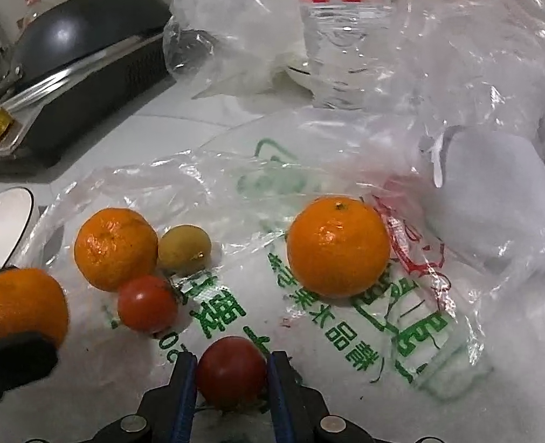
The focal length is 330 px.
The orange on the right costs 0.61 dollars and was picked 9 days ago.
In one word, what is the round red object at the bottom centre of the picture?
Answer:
Tomato
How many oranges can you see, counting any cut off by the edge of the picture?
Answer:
Three
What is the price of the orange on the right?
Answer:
The orange on the right costs 0.61 dollars.
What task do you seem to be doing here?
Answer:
Picking up a tomato
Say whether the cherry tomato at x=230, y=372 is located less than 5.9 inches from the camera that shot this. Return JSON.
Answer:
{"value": true}
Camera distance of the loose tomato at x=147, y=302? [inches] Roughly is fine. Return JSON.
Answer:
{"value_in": 5}
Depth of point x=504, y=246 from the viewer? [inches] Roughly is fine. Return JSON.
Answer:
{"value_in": 4}
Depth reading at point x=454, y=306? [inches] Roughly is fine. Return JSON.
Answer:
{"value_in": 5}
